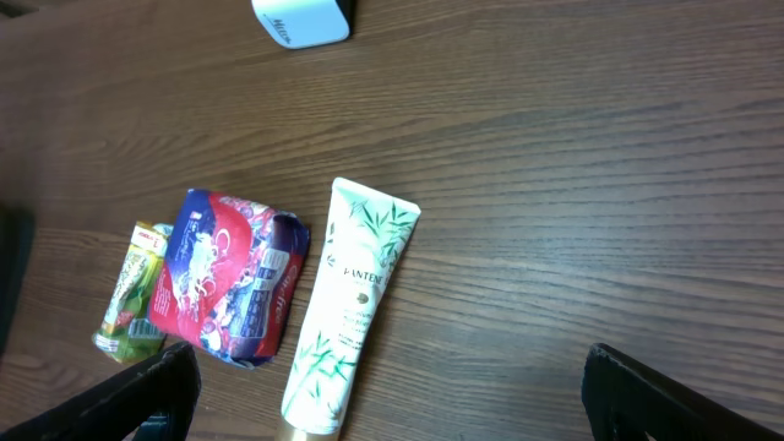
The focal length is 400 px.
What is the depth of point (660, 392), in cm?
6.8
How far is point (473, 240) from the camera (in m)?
0.313
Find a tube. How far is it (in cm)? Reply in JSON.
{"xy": [371, 221], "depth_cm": 30.5}
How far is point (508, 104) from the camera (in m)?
0.326
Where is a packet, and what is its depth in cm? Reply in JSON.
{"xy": [238, 240], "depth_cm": 31.9}
